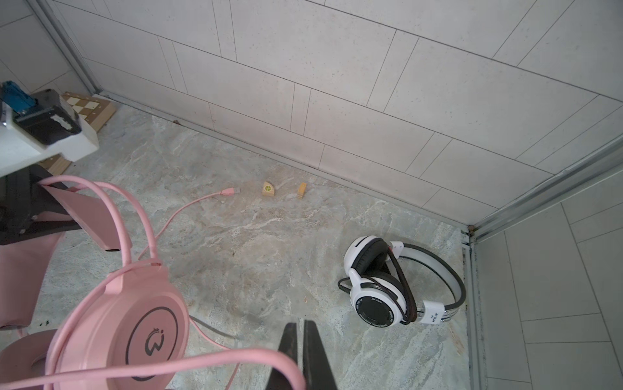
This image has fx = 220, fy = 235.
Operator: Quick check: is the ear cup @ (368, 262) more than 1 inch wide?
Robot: Yes
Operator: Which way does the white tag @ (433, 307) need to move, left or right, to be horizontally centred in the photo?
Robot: Left
